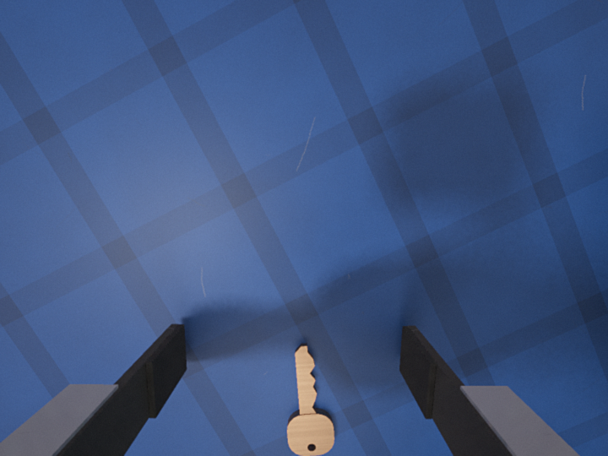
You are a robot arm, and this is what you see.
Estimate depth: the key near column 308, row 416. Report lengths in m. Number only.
0.121

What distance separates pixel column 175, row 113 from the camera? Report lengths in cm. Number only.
10.6

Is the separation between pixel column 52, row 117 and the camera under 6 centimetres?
Nope.

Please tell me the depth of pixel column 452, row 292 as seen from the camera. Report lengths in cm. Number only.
11.7

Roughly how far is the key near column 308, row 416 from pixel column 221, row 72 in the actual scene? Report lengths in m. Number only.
0.150

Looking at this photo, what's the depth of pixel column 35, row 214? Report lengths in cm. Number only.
11.1

